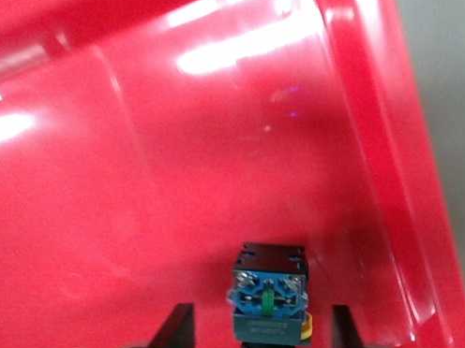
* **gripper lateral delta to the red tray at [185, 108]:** 0.036 m to the left
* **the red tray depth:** 0.168 m
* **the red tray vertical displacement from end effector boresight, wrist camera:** 0.097 m up
